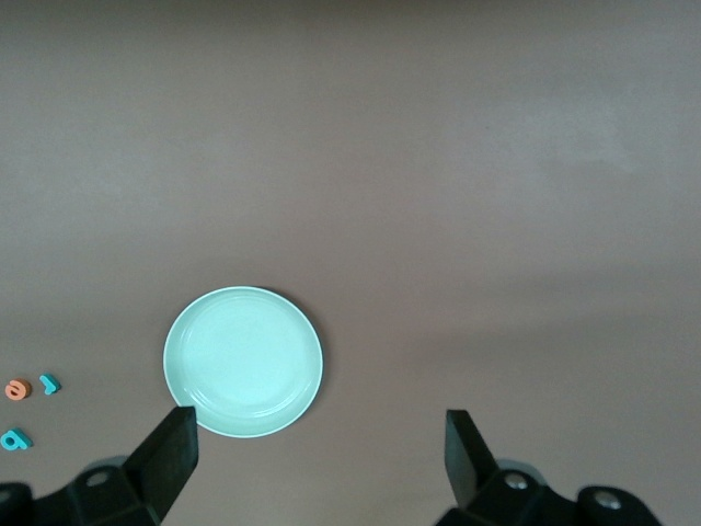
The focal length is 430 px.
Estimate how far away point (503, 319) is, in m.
0.561
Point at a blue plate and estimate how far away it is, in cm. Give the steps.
Position in the image: (242, 355)
Edge pixels: (188, 306), (298, 416)
Apparent span = sqrt((298 - 188)^2 + (416 - 306)^2) = 156 px
True span ≈ 19.8 cm
Distance = focal length * true span / apparent span = 430 * 19.8 / 156 = 54.6 cm
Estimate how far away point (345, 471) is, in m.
0.581
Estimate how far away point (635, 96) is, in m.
0.531
